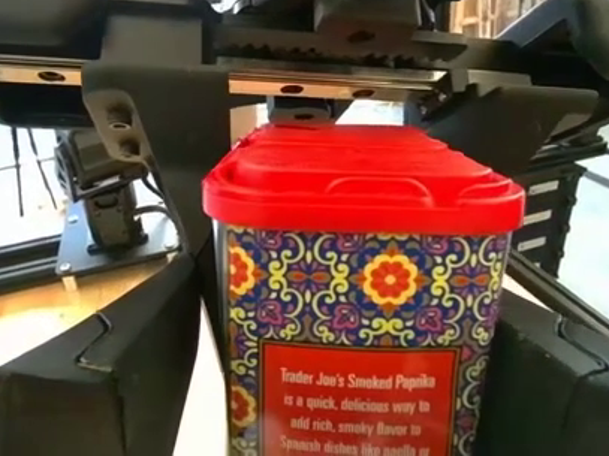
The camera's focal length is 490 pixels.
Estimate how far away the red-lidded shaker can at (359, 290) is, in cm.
7.0
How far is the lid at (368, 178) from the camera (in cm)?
7.0
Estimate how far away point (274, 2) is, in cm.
11.8
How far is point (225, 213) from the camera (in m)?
0.068
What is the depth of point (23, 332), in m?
0.443
